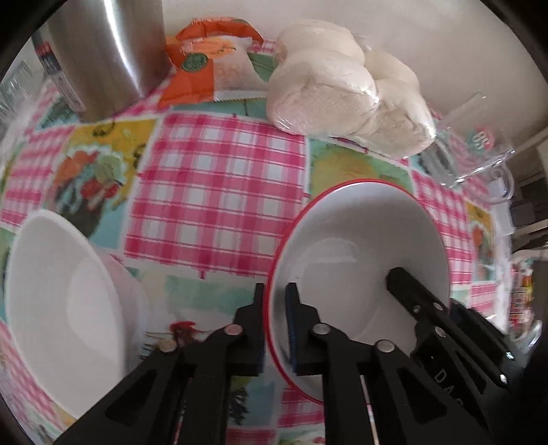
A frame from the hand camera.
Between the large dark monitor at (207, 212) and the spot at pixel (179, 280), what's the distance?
I can't see the large dark monitor here.
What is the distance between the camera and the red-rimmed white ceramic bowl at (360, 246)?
Roughly 0.136 m.
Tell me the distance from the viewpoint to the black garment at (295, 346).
I can't see the black garment here.
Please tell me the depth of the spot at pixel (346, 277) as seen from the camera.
The camera is 0.138 m from the spot at pixel (346, 277).
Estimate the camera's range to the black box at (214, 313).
There isn't a black box in this view.
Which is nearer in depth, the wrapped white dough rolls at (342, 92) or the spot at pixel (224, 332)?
The spot at pixel (224, 332) is closer to the camera.
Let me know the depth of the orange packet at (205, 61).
It's 0.113 m away.
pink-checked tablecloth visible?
Yes
